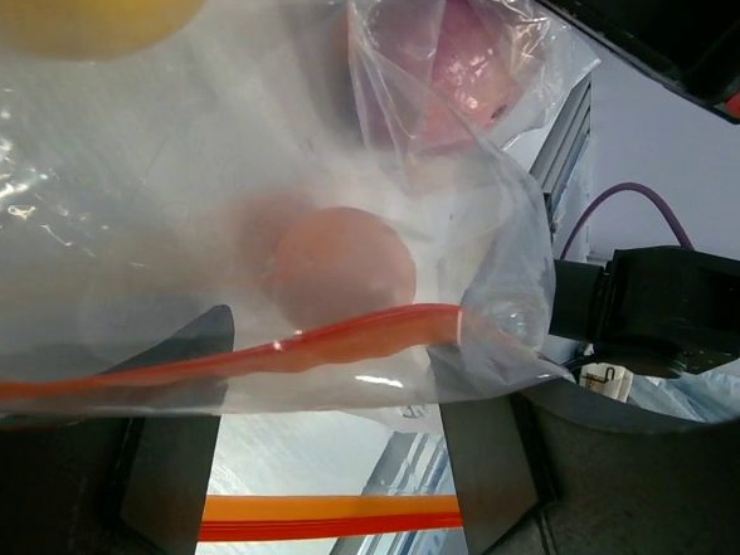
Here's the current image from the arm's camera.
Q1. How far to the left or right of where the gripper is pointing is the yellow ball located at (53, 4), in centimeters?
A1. Left by 5.9 centimeters

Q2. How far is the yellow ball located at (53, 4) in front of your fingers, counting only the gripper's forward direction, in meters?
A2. 0.026 meters

